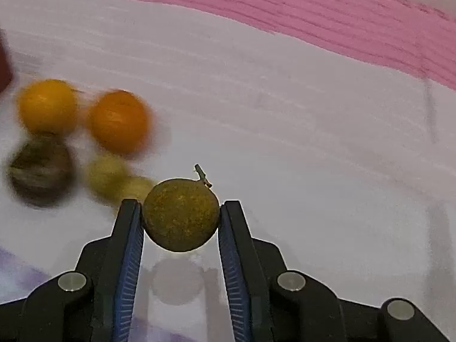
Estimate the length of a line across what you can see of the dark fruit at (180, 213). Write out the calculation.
Physical size ≈ 2.4 cm
Endpoints: (164, 181), (197, 247)
Apparent size = √((197 − 164)² + (247 − 181)²) = 74 px
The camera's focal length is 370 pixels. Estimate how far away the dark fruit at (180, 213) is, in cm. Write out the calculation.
Depth = focal length × physical size ÷ apparent size = 370 × 2.4 ÷ 74 = 12.0 cm
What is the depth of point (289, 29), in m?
0.317
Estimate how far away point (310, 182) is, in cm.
21.0
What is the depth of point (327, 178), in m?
0.212
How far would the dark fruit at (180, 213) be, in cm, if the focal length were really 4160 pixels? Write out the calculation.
Depth = focal length × physical size ÷ apparent size = 4160 × 2.4 ÷ 74 = 134.9 cm
